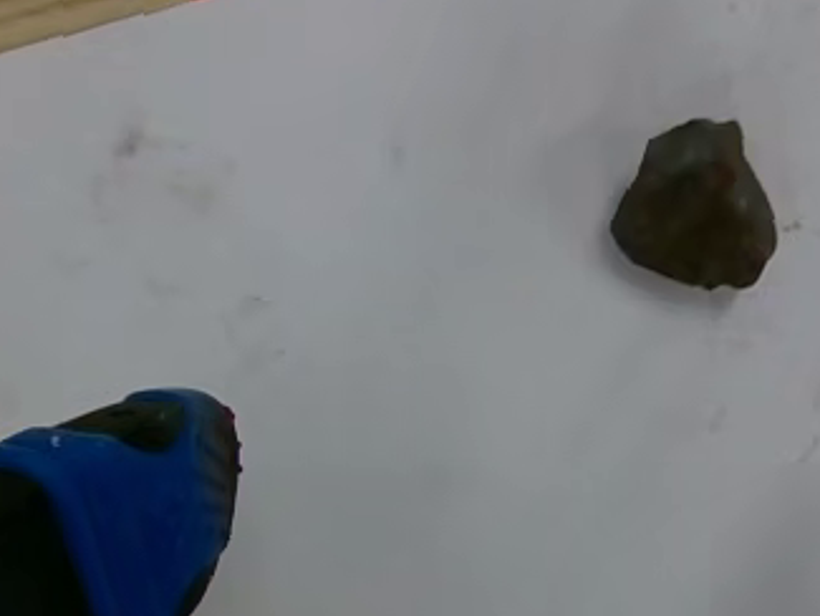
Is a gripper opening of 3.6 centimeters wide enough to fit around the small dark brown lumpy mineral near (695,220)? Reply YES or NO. YES
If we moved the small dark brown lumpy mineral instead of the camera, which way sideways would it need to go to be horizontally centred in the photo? Left
